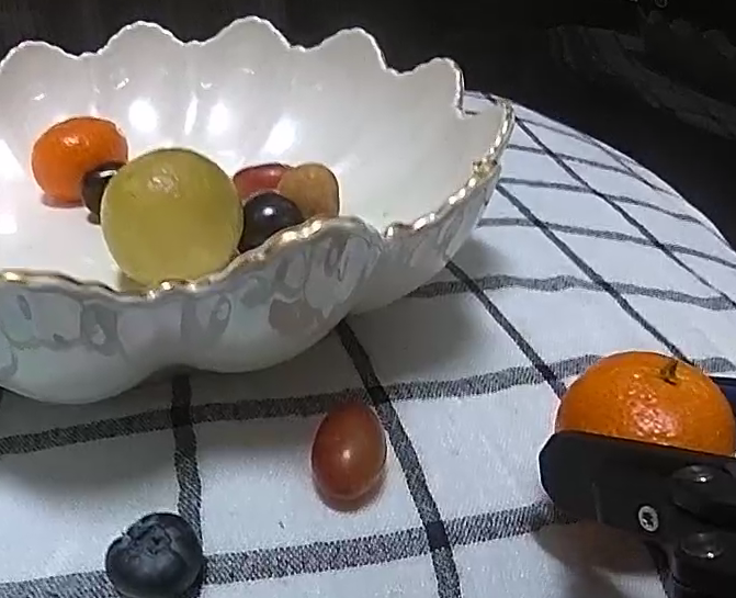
[request] Is the spot at pixel x=470, y=330 nearer the camera than the spot at pixel x=615, y=273, or is it the reverse?
1) the spot at pixel x=615, y=273
2) the spot at pixel x=470, y=330
[reply] 2
[request] Can you tell how far the spot at pixel x=306, y=11 is from the camera?
1) 0.753 m
2) 3.596 m
3) 1.268 m
4) 2.136 m
[reply] 1
[request] need distance the spot at pixel x=645, y=71 to the spot at pixel x=470, y=330
1) 0.258 m
2) 0.410 m
[reply] 2
[request] Which is farther away in this picture, the spot at pixel x=513, y=542 or the spot at pixel x=645, y=71?
1) the spot at pixel x=645, y=71
2) the spot at pixel x=513, y=542
[reply] 1
[request] quick q: the spot at pixel x=66, y=552 under 0.068 m from the cam?
1) Yes
2) No
[reply] 2
